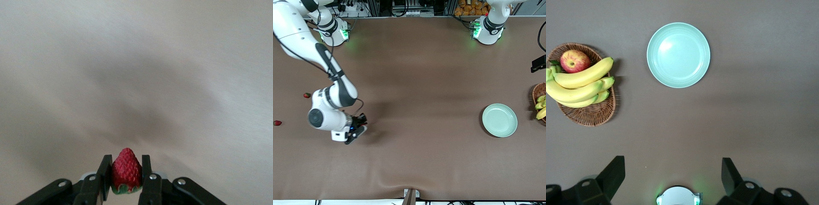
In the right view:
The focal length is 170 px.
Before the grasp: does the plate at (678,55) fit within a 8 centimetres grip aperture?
no

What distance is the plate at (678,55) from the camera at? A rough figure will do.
21 inches

